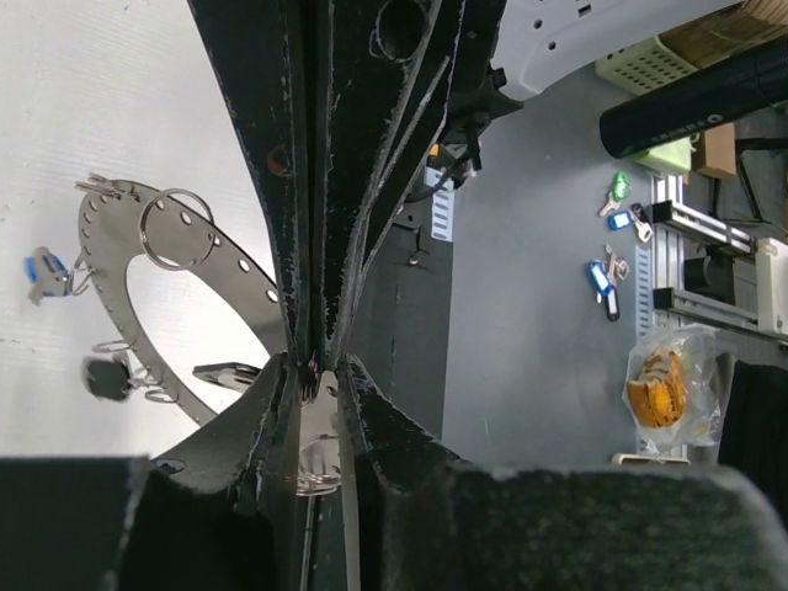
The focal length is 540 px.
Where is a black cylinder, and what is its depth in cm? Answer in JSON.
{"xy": [768, 74], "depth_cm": 55.5}
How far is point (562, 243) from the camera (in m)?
0.648
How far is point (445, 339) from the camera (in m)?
0.537
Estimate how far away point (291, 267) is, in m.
0.119
